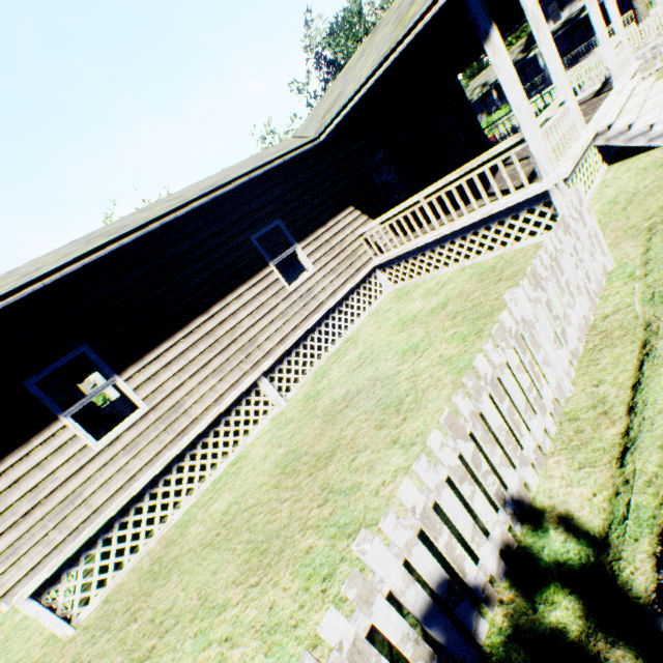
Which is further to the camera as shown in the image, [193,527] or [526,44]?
[526,44]

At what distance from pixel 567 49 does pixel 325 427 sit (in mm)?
51849

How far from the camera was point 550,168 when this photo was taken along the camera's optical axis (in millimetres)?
5895

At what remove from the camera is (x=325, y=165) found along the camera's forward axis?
951 cm

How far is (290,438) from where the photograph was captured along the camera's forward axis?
6266 mm

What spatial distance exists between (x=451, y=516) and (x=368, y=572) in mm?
1500

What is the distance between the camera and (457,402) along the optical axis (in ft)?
7.69

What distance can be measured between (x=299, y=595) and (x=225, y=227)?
22.7 ft

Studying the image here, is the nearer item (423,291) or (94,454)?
(94,454)

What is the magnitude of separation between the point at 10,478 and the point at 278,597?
4707 mm

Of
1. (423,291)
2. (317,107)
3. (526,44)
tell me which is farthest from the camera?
(526,44)

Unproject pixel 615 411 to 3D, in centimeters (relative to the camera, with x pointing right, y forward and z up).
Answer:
(254, 296, -72)

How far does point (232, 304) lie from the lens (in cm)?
744

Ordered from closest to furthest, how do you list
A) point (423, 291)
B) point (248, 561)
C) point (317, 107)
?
1. point (248, 561)
2. point (423, 291)
3. point (317, 107)

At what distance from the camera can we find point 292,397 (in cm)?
795

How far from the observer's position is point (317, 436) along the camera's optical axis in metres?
5.73

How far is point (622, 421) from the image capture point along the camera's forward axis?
2.86 m

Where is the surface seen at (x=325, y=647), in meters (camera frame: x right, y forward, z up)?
(-0.05, 2.79, -2.67)

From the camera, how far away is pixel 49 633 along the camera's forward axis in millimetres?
5715

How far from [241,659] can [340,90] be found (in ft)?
37.7

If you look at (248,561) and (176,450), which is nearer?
(248,561)

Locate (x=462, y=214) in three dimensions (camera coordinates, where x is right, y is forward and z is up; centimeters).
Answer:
(330, 834, 293)

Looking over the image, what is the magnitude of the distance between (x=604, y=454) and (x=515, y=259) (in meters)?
5.01
